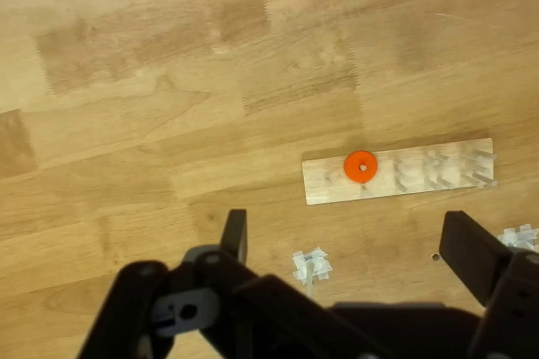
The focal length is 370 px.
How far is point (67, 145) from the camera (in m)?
0.454
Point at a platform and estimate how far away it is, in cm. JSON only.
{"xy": [384, 172], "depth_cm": 42.1}
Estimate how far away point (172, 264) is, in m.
0.479
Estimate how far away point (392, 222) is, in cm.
45.0
